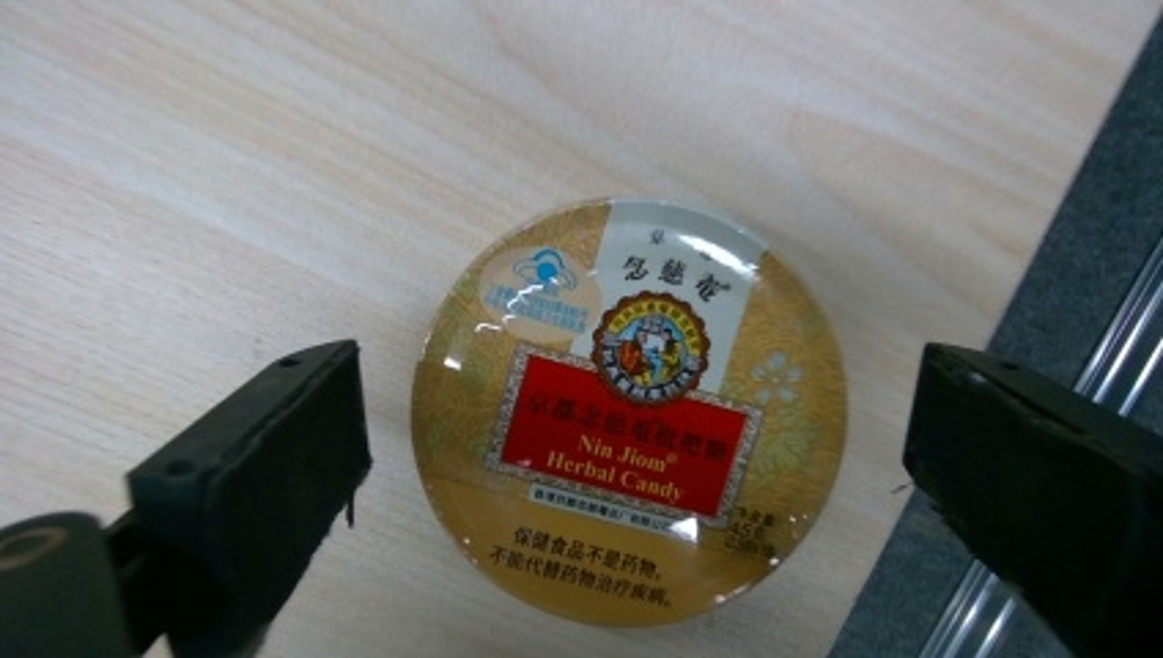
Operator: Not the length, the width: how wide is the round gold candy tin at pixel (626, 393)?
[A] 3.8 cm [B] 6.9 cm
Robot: [B] 6.9 cm
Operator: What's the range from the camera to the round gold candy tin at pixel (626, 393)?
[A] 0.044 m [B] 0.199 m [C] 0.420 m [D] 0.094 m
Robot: [D] 0.094 m
